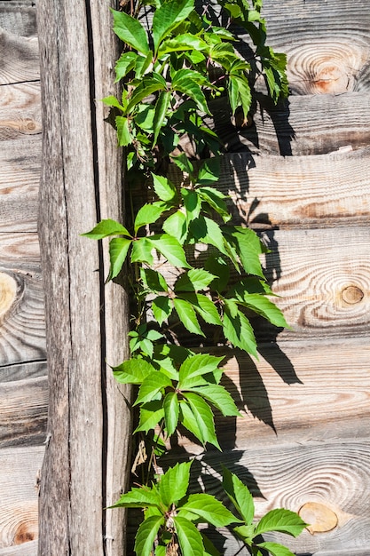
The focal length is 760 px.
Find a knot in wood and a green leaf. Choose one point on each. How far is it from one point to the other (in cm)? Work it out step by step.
Knot in wood: at (318, 517), depth ~ 111.8 cm
Green leaf: at (208, 510), depth ~ 98.0 cm
Difference in the image plane ~ 17.2 cm
Depth difference = 111.8 - 98.0 = 13.8 cm
Distance = sqrt(difference in the image plane**2 + depth difference**2) = sqrt(17.2**2 + 13.8**2) = 22.1 cm
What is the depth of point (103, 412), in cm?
102.5
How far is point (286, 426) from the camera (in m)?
1.129
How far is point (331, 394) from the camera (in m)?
1.129
